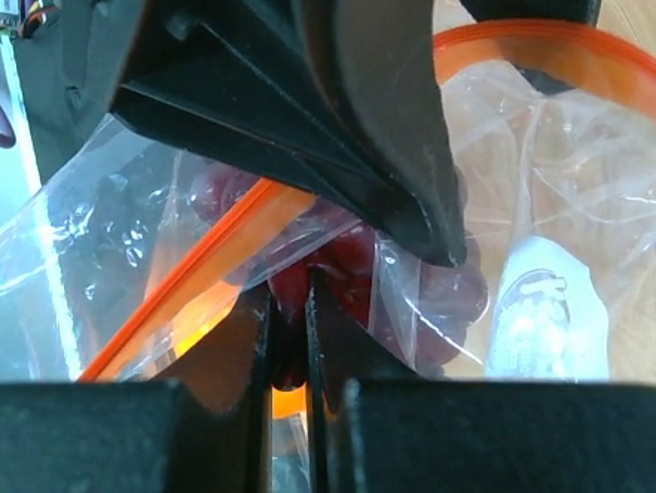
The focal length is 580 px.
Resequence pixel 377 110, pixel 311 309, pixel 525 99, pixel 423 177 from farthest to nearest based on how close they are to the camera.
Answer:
pixel 525 99 > pixel 311 309 > pixel 423 177 > pixel 377 110

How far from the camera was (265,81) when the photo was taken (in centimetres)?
8.9

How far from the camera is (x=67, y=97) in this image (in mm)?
343

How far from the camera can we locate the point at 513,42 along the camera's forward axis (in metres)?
0.127

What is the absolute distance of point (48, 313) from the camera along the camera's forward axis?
13.63 inches

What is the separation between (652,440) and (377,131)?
43 mm

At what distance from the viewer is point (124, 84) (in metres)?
0.084

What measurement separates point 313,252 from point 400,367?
5.1cm

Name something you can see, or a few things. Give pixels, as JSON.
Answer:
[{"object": "zip-top bag", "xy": [571, 194]}]

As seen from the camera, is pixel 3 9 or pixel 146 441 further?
pixel 3 9

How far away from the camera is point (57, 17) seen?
0.345m

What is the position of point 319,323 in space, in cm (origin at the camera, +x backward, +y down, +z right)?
(-10.5, 1.4, -0.2)

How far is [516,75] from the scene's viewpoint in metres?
0.133

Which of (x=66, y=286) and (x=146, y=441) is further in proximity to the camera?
(x=66, y=286)

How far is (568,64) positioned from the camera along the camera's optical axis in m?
0.126

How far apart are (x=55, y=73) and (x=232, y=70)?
31.2cm

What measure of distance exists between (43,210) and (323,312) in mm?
299

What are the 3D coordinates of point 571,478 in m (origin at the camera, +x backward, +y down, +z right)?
(-0.033, 0.013, 0.013)
